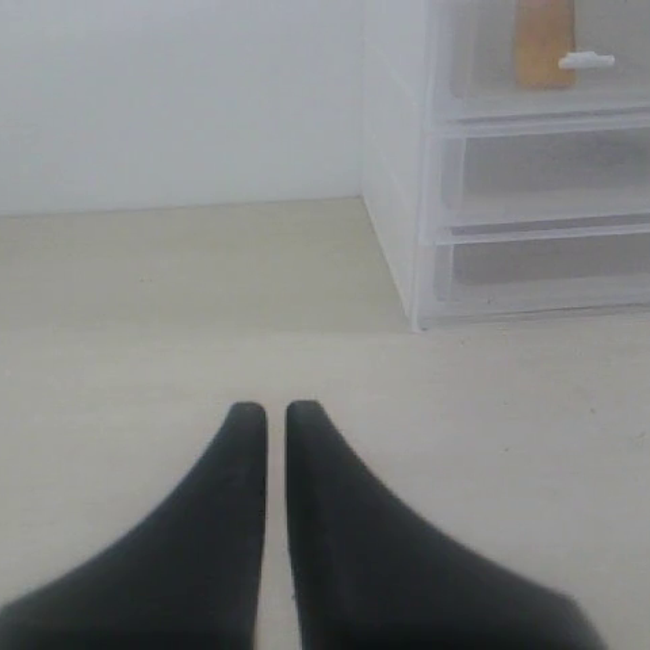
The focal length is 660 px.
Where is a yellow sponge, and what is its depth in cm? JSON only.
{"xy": [545, 41], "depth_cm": 38.7}
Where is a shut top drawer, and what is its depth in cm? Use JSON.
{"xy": [649, 56], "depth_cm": 39.1}
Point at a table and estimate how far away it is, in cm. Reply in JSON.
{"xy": [52, 340], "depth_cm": 48.9}
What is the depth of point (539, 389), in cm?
41.5
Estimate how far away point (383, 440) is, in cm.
38.3
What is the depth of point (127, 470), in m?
0.374
